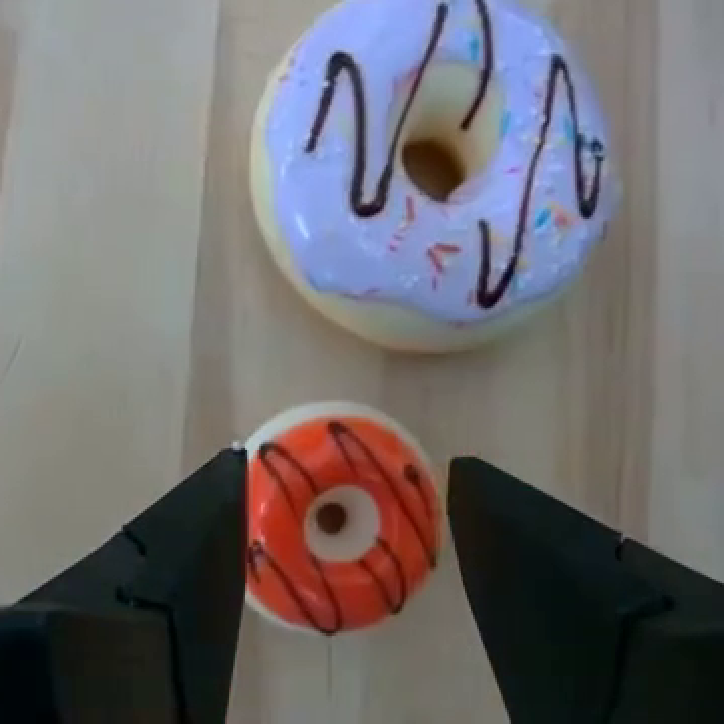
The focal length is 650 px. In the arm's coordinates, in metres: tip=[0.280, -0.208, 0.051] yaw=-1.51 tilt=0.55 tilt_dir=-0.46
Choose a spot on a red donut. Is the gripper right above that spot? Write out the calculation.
Red donut: pixel (336, 517)
Going straight down, the gripper lands at: (316, 475)
Gap right in the picture ~ 0.005 m
Gap up in the picture ~ -0.008 m
Picture right, in the arm's axes = (cos(yaw), sin(yaw)) = (cos(-1.51), sin(-1.51)) = (0.061, -0.998)
Picture up, in the arm's axes = (-sin(yaw), cos(yaw)) = (0.998, 0.061)
Move = gap right * picture right + gap up * picture up = 0.005 * (0.061, -0.998) + (-0.008) * (0.998, 0.061) = (-0.008, -0.005) m
New position = tip + move = (0.280, -0.208) + (-0.008, -0.005) = (0.272, -0.213) m
Distance to move = sqrt((-0.008)**2 + (-0.005)**2) = 0.009 m
Lined up (within 0.02 m)? 0.009 < 0.02, so yes
